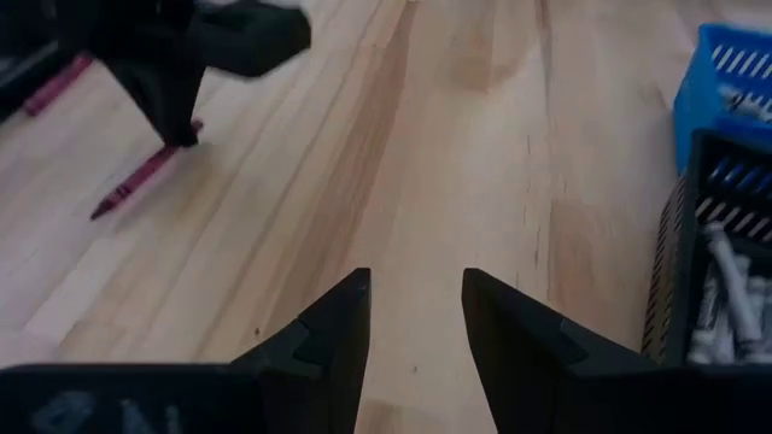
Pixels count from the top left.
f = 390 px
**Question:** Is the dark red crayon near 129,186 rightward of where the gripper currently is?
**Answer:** nope

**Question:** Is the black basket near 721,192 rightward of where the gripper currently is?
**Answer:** yep

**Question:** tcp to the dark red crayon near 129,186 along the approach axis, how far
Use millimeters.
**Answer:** It's 134 millimeters.

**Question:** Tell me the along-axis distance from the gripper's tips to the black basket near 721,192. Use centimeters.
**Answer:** 10.7 centimeters from the fingertips.

